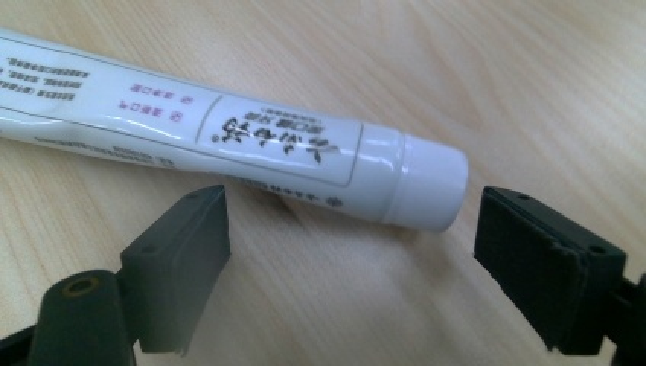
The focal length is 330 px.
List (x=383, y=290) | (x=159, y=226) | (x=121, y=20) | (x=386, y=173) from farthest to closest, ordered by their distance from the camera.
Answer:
(x=121, y=20), (x=383, y=290), (x=386, y=173), (x=159, y=226)

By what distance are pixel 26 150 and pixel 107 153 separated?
4.3 cm

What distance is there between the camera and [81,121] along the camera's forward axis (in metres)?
0.096

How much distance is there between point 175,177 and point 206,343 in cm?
5.7

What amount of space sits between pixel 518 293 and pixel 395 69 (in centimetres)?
9.7

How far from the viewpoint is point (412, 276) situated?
113mm

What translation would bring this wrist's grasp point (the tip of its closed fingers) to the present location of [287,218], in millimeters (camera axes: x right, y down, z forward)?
(-21, 6, 4)

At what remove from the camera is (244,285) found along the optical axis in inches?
4.28

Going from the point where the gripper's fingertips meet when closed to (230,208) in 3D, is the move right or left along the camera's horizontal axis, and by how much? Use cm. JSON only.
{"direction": "left", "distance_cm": 4.1}

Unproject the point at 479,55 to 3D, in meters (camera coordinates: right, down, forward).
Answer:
(0.068, -0.055, 0.143)

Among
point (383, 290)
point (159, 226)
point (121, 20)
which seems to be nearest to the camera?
point (159, 226)

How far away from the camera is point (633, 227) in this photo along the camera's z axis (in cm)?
12.3

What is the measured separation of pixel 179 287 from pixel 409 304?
0.076 metres

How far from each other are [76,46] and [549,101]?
195mm

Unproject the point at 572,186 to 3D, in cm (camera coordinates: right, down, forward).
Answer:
(9.6, 0.2, 12.7)

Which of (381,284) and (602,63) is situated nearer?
(381,284)

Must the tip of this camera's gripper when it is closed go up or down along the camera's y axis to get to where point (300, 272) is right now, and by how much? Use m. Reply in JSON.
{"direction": "down", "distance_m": 0.023}

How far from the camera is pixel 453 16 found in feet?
0.489

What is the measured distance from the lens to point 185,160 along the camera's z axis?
0.094 meters

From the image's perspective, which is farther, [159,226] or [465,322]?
[465,322]

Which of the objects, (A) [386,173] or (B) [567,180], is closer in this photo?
(A) [386,173]

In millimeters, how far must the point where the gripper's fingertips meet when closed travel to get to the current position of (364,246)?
17

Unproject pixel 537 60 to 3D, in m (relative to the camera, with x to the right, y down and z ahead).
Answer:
(0.095, -0.054, 0.145)

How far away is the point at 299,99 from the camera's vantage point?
0.131 metres

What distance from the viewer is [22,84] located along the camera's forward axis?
104 mm

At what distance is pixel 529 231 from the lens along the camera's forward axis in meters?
0.072

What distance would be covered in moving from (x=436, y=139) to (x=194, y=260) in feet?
0.324
